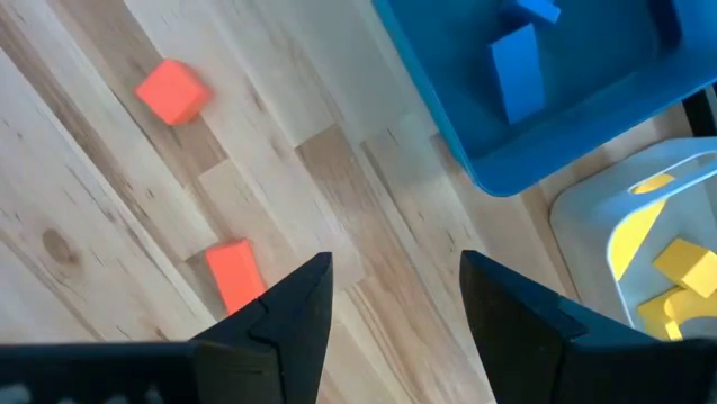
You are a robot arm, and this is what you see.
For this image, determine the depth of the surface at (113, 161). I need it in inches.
11 in
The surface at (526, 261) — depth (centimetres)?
30 cm
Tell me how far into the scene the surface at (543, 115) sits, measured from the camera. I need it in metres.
0.27 m
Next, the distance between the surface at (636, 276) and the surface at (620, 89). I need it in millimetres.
161 mm
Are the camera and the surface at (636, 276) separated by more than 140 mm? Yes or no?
Yes
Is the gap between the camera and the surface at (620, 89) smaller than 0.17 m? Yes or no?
No
